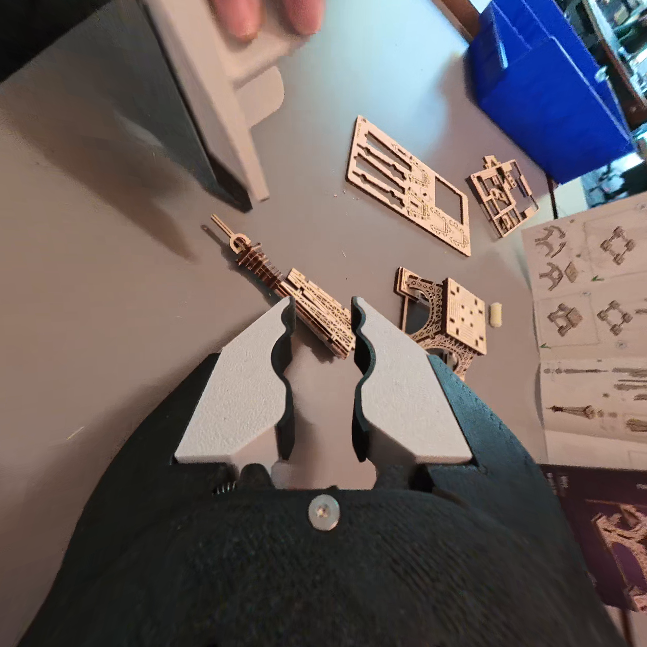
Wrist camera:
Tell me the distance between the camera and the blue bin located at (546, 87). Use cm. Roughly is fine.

About 40 cm.

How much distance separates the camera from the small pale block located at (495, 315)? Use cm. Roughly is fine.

About 29 cm.

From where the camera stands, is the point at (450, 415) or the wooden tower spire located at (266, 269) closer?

The point at (450, 415).

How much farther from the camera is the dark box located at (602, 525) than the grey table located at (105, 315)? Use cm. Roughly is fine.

About 9 cm.

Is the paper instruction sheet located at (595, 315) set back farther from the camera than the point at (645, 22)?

No.

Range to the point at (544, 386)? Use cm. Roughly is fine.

About 29 cm.

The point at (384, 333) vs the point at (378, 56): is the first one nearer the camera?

Yes.

